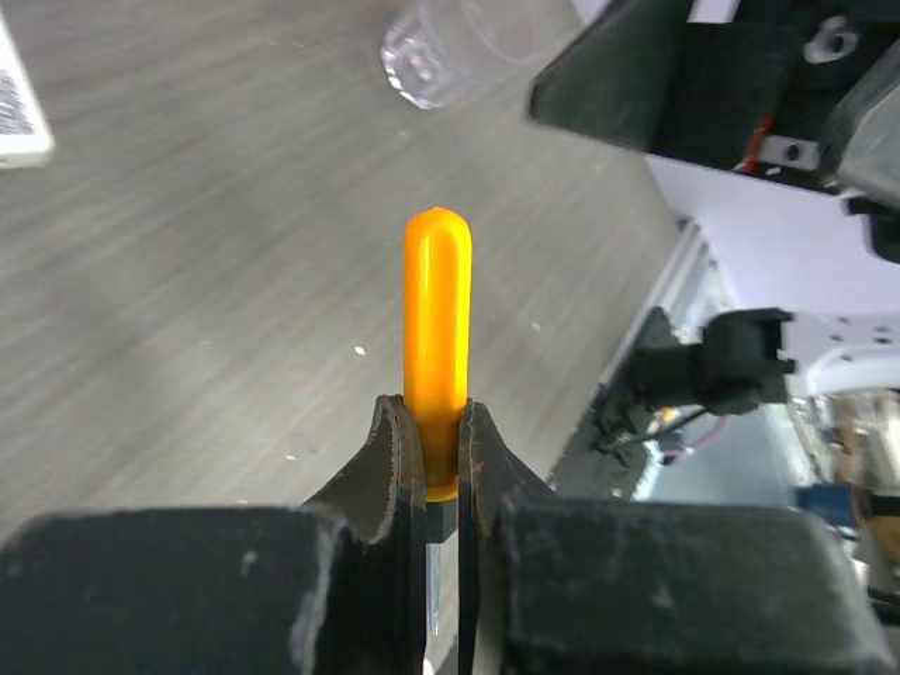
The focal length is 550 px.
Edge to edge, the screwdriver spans 1.5 centimetres.
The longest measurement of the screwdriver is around 7.1 centimetres.
